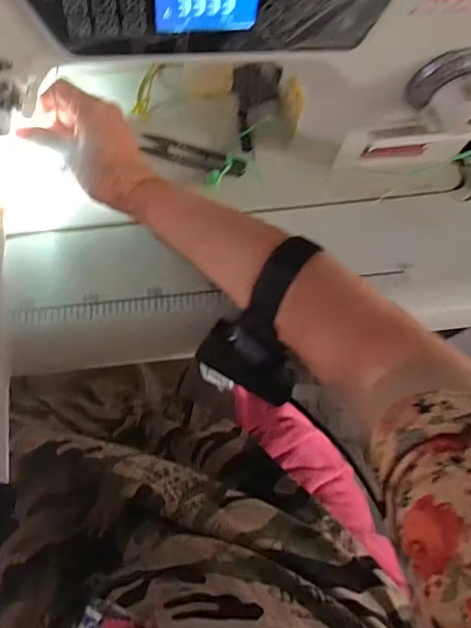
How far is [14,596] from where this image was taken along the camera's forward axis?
18.17 inches

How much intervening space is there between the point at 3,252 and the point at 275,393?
232 millimetres

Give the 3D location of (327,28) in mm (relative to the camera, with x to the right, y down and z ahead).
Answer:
(55, -172, 275)

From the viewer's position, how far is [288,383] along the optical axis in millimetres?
357

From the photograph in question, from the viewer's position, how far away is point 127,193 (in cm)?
35.1

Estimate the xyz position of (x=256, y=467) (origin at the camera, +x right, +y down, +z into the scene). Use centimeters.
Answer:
(1.6, 14.2, 52.3)

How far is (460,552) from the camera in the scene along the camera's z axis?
0.231 m

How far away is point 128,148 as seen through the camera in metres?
0.351

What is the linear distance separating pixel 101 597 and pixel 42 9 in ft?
1.433

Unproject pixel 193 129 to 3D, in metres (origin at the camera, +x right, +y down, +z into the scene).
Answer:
(-0.039, -0.171, 0.425)

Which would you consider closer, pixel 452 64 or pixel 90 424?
pixel 452 64

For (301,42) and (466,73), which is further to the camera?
(466,73)

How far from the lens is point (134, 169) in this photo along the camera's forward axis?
0.348 metres

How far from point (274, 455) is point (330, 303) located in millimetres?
267

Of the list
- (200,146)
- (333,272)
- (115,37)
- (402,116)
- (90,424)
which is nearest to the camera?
(115,37)

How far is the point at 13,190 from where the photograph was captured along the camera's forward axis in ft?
1.232

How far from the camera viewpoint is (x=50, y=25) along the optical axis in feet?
0.790

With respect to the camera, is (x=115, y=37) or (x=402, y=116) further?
(x=402, y=116)

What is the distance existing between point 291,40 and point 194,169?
158mm

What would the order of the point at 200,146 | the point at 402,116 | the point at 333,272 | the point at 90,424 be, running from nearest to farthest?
the point at 333,272 → the point at 402,116 → the point at 200,146 → the point at 90,424

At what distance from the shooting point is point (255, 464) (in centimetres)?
52.4

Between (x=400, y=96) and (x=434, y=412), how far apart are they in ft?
0.707

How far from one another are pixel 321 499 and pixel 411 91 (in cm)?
36.8
